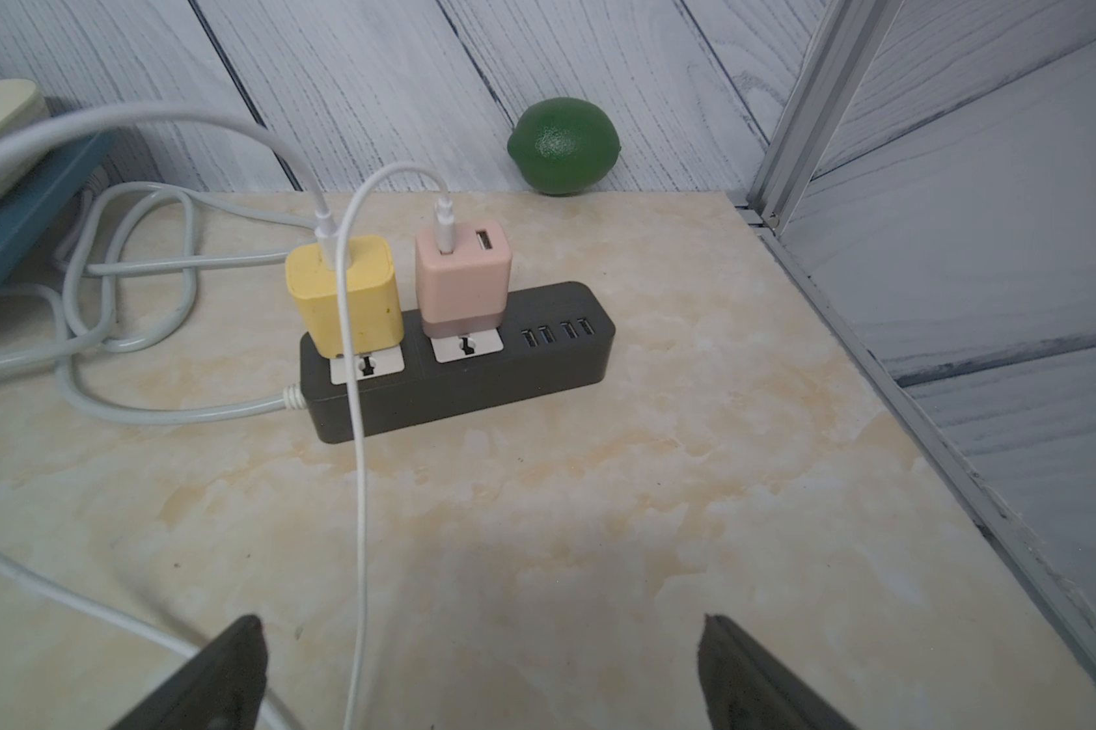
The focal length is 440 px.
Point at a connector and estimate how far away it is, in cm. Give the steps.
Location: (464, 279)
Endpoints: (416, 284), (509, 273)
Size in pixels = √((509 - 416)² + (284 - 273)²) = 94 px
Physical size ≈ 3.8 cm
Depth = focal length · physical size / size in pixels = 440 · 3.8 / 94 = 17.8 cm
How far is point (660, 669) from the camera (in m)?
0.152
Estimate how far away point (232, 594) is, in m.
0.165
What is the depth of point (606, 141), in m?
0.306
